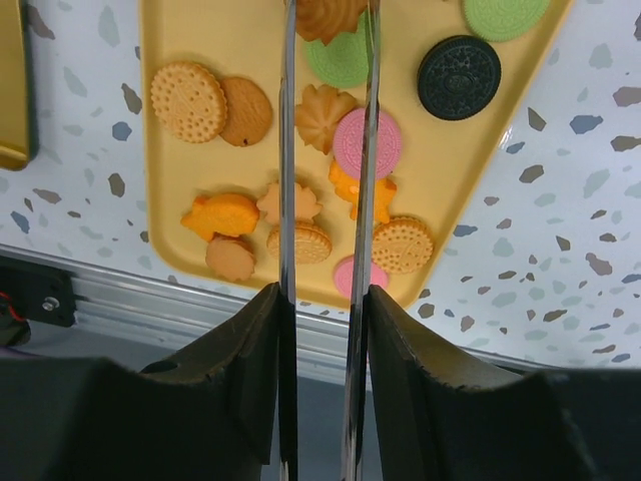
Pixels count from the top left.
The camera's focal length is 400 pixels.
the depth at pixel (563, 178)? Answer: 267 millimetres
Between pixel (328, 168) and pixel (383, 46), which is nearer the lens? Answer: pixel (383, 46)
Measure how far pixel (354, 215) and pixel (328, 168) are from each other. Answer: 40 millimetres
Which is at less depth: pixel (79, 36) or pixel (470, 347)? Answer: pixel (79, 36)
